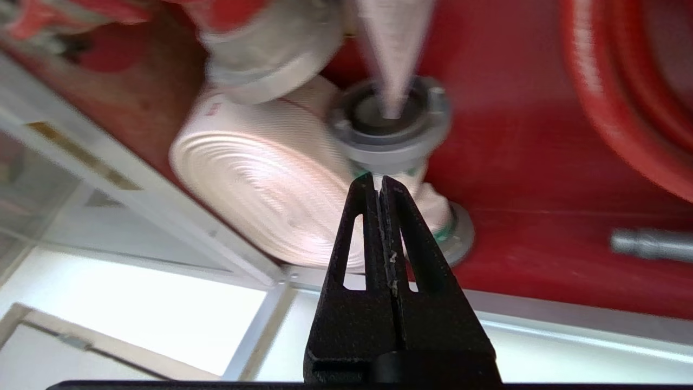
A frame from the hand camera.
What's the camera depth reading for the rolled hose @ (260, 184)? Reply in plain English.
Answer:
Somewhere near 343 mm.
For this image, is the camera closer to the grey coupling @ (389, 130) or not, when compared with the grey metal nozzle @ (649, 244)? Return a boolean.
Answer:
true
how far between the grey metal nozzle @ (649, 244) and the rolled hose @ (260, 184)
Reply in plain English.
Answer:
It's about 397 mm.
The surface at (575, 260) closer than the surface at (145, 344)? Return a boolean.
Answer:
true
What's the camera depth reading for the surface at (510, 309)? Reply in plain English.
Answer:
376 mm.
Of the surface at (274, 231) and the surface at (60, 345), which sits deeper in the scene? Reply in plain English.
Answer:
The surface at (60, 345) sits farther back.
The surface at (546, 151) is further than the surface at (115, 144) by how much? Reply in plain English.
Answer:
By about 76 mm.
